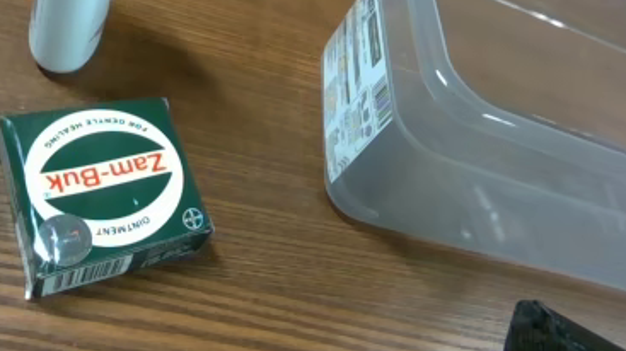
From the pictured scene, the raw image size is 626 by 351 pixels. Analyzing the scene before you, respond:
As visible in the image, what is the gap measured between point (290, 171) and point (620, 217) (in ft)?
0.46

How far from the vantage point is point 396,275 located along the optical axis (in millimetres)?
264

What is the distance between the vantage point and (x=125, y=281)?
0.20 meters

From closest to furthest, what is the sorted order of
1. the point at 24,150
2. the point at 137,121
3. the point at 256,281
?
1. the point at 24,150
2. the point at 137,121
3. the point at 256,281

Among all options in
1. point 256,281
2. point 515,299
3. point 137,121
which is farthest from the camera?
point 515,299

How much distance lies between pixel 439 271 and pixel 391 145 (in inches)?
3.46

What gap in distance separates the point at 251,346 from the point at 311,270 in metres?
0.04

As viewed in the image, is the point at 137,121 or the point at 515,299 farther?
the point at 515,299

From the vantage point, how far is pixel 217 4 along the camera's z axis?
0.30 meters

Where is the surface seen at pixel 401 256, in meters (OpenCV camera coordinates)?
(0.040, 0.038, 0.271)

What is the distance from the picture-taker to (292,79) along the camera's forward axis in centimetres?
29.7

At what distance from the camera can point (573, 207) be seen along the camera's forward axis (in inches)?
9.58

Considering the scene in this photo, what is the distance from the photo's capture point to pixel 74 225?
0.17 m

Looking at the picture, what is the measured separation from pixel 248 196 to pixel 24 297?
100 millimetres

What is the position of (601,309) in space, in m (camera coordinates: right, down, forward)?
(0.150, 0.070, 0.318)

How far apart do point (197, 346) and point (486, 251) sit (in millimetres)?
157

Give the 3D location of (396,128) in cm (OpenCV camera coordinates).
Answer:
(3.0, -1.8, 20.9)

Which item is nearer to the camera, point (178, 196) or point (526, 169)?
point (178, 196)

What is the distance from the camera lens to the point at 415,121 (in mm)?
204

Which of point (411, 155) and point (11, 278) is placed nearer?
point (11, 278)

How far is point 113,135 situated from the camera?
0.639ft

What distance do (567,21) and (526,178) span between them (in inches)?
4.53

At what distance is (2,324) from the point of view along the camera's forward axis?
175 mm
